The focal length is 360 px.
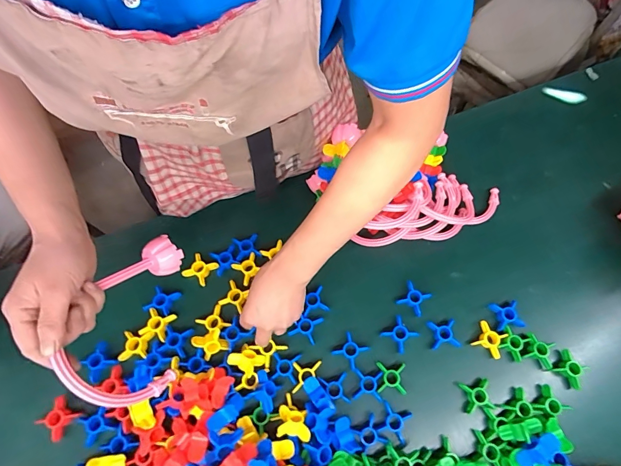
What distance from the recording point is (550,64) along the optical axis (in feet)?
3.092

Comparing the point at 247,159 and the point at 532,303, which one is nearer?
the point at 247,159

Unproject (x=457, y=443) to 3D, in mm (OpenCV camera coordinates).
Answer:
(214, 305, 505)

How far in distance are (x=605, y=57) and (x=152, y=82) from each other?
1.408m

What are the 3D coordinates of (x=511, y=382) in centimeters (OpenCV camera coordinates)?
(31.0, 22.9, 52.9)

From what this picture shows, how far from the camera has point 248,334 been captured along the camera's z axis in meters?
0.544

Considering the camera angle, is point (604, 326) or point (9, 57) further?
point (604, 326)

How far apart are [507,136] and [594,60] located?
79.2cm

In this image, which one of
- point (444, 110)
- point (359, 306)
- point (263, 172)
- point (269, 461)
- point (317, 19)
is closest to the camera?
point (317, 19)

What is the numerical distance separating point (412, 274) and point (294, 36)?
0.426 meters

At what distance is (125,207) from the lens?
134.6 cm

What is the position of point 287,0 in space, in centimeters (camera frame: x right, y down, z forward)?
(-1.4, -15.2, 23.6)

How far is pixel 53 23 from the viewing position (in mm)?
216

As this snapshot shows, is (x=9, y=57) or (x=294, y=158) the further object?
(x=294, y=158)

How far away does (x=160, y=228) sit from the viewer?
696mm

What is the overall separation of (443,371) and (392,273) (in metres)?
0.168

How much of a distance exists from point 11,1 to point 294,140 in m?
0.315

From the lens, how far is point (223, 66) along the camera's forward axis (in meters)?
0.267

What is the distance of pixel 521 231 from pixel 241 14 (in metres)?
0.581

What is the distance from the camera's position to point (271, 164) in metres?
0.508

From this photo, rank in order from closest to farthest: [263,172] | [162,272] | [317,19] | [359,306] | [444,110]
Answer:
[317,19], [444,110], [162,272], [263,172], [359,306]

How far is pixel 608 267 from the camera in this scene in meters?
0.580

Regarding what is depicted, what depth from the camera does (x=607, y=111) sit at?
2.346 feet
